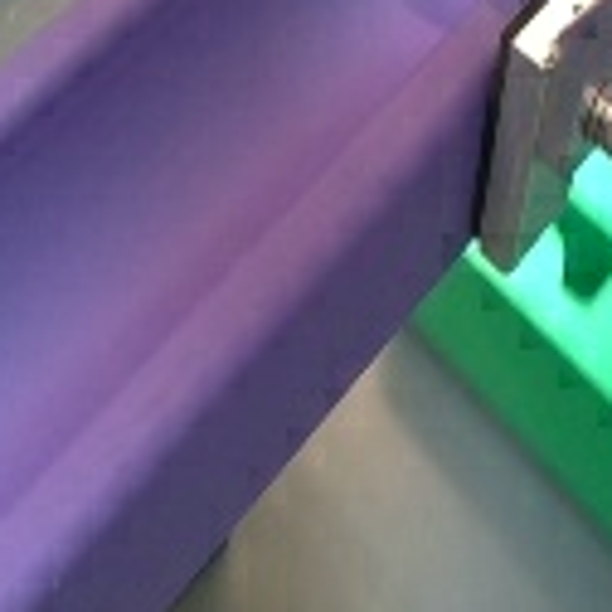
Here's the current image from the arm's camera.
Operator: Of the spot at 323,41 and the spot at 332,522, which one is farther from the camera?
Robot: the spot at 332,522
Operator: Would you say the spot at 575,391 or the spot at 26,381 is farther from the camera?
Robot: the spot at 575,391
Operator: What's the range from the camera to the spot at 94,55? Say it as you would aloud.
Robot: thirteen centimetres
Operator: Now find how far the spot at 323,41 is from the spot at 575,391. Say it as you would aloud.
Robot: eighteen centimetres
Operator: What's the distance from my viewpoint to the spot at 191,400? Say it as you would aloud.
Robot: ten centimetres
